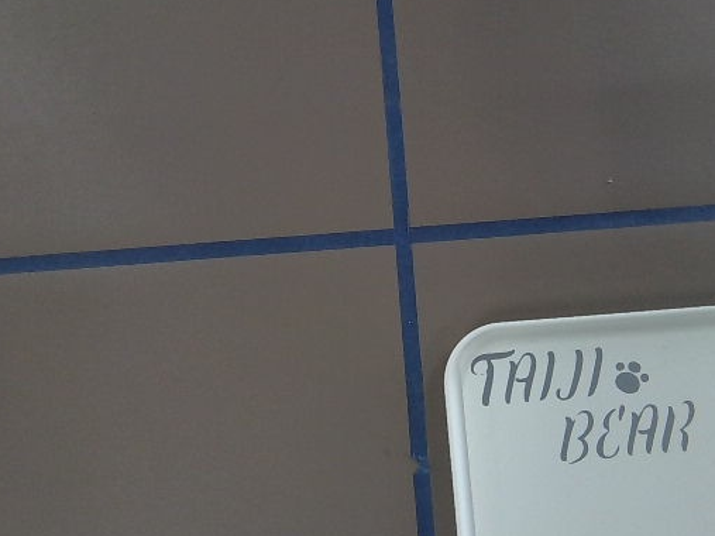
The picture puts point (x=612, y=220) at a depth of 39 centimetres.
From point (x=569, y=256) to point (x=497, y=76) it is 12 centimetres.
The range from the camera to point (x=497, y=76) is 40 centimetres.
